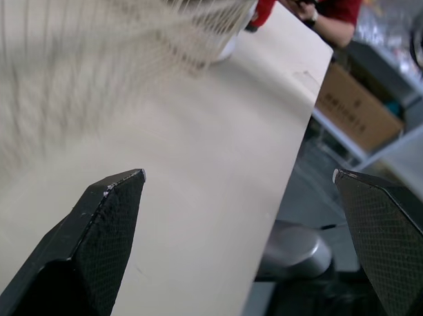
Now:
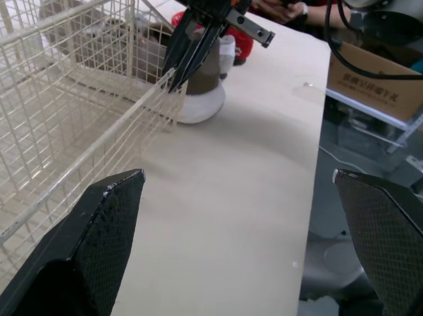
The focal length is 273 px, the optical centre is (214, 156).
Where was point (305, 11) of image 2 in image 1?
[314, 17]
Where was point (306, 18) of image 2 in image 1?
[313, 25]
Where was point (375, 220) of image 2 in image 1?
on the gripper
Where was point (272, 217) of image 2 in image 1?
[255, 169]
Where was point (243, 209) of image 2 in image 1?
[229, 153]
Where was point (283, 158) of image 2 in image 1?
[274, 124]
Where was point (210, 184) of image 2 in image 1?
[202, 119]
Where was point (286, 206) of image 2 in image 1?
[269, 165]
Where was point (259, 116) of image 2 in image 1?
[259, 81]
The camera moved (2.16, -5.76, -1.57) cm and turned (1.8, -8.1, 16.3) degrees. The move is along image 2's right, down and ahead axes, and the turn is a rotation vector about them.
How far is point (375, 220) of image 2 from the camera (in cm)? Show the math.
Match in image 1: it moves with the camera, so can't triangulate
Depth by eye ~ 7.6 cm
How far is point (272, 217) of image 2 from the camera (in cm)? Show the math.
Match in image 1: (255, 169)
Lens distortion: small
With the camera's turn undone = (255, 169) rotated by (-1.8, 8.1, -16.3) degrees = (298, 160)
Shift in y = 160 - 217 = -57 px
Pixels from centre = 160 - 156 = 4 px
Depth = (focal length * move down - pixels from centre * move ahead) / shift = (273 * (-5.76) - 4 * (-1.57)) / (-57) = (-1572.48 - (-6.28)) / (-57) = -1566.2 / (-57) = 27.5 cm
